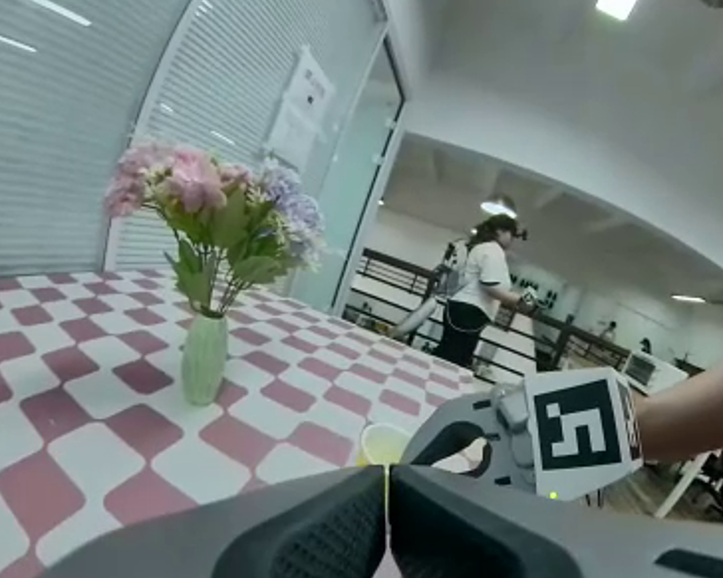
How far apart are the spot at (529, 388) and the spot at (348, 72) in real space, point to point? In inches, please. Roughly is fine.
Close to 73 in.
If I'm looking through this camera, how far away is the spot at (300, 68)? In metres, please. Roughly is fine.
I'd estimate 1.16 m.
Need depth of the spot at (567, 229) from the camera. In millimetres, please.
It's 3679 mm away.
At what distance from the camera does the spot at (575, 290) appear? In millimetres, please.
Maybe 3659 mm.
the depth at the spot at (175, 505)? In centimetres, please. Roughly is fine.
About 22 cm.
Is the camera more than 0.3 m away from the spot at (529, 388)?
No.
